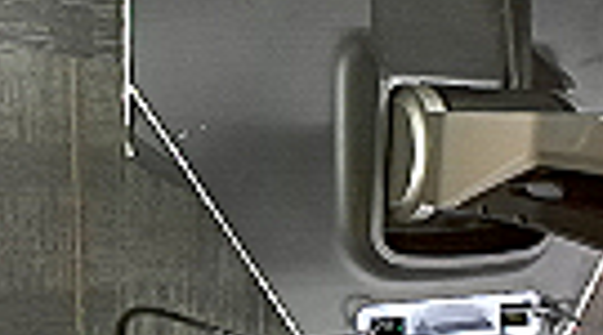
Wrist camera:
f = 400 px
(1) does the surface at (565, 104) sit closer to the lens than the surface at (520, 194) does
Solution: No.
(2) Depth reading at the surface at (529, 158)?
Solution: 253 millimeters.
(3) How far from the camera would you say the surface at (417, 33) is?
Solution: 446 millimeters.
(4) Give the depth of the surface at (569, 265) relative to the camera.
Solution: 458 millimeters.
(5) How far from the camera would you say the surface at (198, 24) is?
Solution: 373 millimeters.
